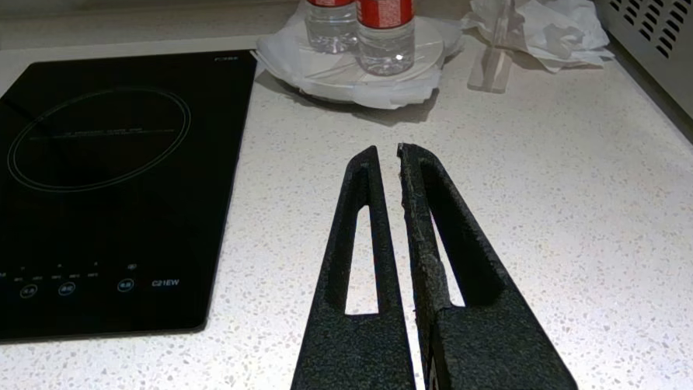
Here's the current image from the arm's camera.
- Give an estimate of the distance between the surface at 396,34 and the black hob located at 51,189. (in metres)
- Roughly 0.375 metres.
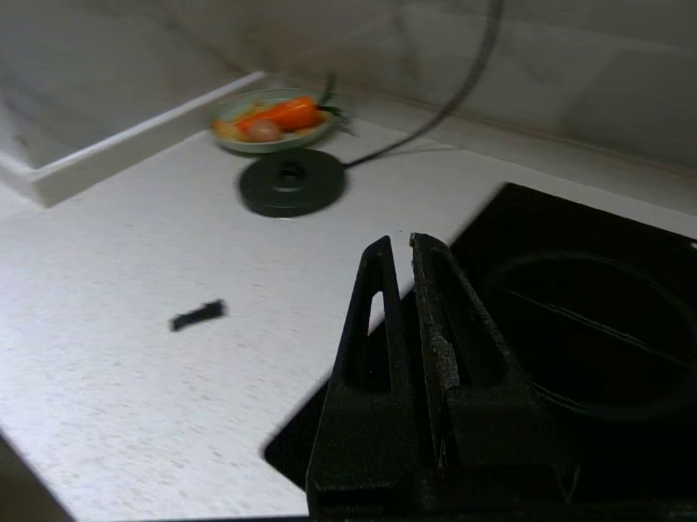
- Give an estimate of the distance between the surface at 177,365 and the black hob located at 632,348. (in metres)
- Roughly 0.376 metres.
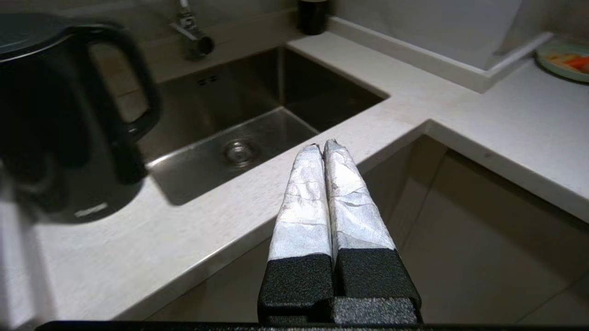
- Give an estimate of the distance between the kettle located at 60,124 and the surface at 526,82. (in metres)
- Roughly 0.900 metres.
